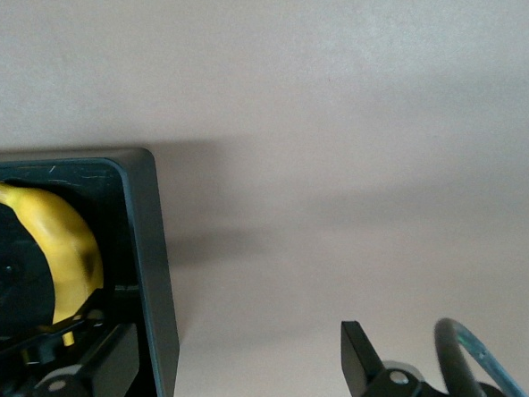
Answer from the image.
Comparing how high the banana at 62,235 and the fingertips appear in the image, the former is higher.
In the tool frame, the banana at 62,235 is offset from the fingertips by 146 mm left, 20 mm up and 112 mm forward.
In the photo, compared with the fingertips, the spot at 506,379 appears lower.
